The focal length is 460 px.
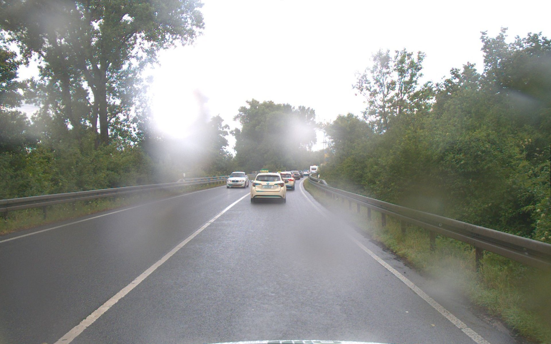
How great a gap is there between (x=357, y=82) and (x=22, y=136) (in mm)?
25337

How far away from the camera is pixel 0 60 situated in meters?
17.6

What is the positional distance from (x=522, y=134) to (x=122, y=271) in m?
9.68

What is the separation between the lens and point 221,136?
59.6 metres

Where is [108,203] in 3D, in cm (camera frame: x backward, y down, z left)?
(-1984, 139, 735)

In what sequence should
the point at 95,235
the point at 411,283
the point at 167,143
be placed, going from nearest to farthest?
1. the point at 411,283
2. the point at 95,235
3. the point at 167,143

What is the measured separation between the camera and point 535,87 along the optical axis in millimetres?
12914

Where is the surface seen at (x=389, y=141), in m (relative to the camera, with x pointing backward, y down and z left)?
(-23.54, -1.34, -5.55)

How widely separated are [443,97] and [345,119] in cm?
3480

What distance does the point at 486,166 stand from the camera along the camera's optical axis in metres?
9.70

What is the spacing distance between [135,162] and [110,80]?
15.5 m

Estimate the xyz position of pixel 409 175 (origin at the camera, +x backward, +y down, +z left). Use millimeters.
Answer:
(-16586, 213, -4634)

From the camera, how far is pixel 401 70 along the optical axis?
34536 millimetres

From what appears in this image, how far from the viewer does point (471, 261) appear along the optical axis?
7.71 meters

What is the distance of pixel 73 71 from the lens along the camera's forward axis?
4436 centimetres

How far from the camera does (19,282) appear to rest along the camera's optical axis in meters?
6.23

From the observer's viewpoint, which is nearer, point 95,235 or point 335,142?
point 95,235

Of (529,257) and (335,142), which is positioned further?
(335,142)

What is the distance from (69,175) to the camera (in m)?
21.3

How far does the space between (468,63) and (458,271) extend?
17.4 meters

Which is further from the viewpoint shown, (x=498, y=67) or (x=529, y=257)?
(x=498, y=67)

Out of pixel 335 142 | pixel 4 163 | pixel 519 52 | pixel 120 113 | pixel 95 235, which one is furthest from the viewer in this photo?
pixel 335 142

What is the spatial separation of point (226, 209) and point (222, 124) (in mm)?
42462
